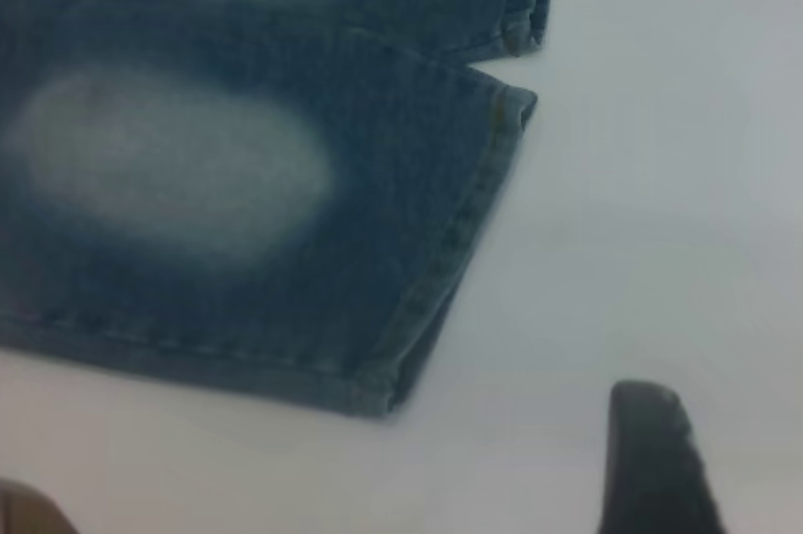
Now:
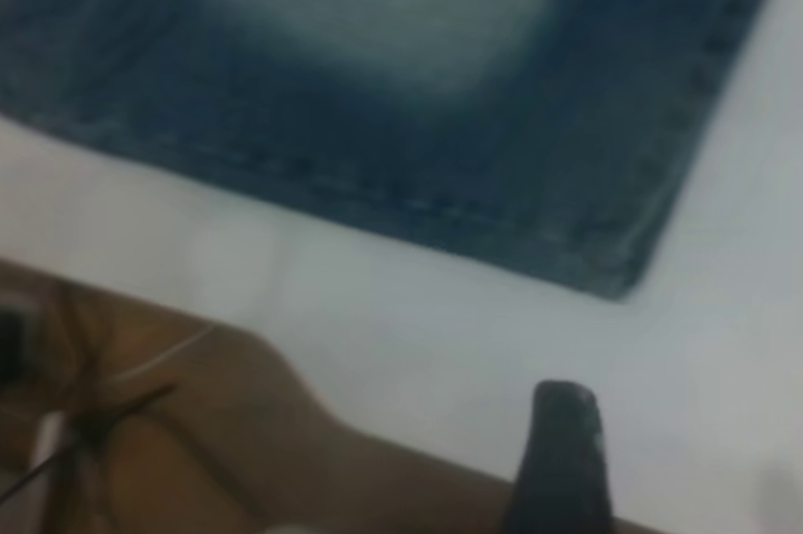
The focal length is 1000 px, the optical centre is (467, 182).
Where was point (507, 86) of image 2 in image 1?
[293, 249]
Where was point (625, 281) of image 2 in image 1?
[392, 399]
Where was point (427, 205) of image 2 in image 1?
[215, 350]
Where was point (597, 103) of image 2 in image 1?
[371, 259]
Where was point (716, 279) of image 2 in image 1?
[471, 397]
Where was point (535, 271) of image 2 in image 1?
[312, 401]
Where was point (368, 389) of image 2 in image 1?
[141, 526]
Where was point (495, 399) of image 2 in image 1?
[269, 523]
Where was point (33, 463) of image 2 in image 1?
out of view
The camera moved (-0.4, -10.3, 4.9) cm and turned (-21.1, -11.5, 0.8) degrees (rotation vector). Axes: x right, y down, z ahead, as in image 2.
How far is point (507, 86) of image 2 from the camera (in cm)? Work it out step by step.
Match in image 1: (293, 249)
Lens distortion: small
With the camera's turn undone = (293, 249) rotated by (21.1, 11.5, -0.8) degrees = (493, -127)
Disparity in y = -127 - 86 = -213 px
Pixels from centre = -127 - 182 = -309 px
Depth = (focal length * move down - pixels from centre * move ahead) / disparity = (1000 * (-10.3) - (-309) * 4.9) / (-213) = (-10300 - (-1514.1)) / (-213) = -8785.9 / (-213) = 41.2 cm
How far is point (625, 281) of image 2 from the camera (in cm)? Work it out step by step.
Match in image 1: (392, 399)
Lens distortion: small
With the camera's turn undone = (392, 399) rotated by (21.1, 11.5, -0.8) degrees = (596, 25)
Disparity in y = 25 - 281 = -256 px
Pixels from centre = 25 - 182 = -157 px
Depth = (focal length * move down - pixels from centre * move ahead) / disparity = (1000 * (-10.3) - (-157) * 4.9) / (-256) = (-10300 - (-769.3)) / (-256) = -9530.7 / (-256) = 37.2 cm
